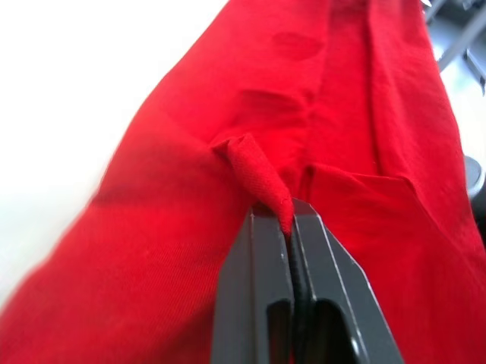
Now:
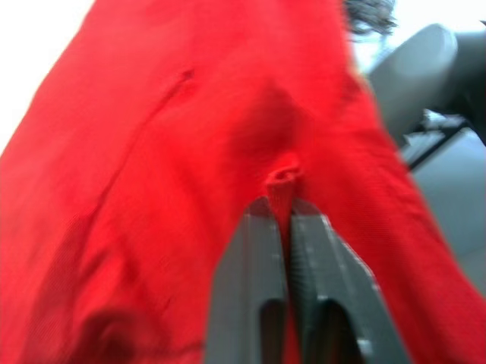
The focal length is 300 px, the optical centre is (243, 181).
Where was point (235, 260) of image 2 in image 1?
on the gripper
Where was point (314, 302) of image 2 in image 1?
on the gripper
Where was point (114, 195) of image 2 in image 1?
hidden
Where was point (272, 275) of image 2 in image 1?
on the gripper
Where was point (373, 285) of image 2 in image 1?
on the gripper
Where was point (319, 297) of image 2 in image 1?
on the gripper
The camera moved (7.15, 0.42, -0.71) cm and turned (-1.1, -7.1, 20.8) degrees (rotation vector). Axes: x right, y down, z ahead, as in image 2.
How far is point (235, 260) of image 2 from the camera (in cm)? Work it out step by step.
Match in image 1: it moves with the camera, so can't triangulate
Estimated depth ≈ 6.8 cm
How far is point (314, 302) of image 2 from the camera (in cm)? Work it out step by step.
Match in image 1: it moves with the camera, so can't triangulate
Estimated depth ≈ 6.0 cm
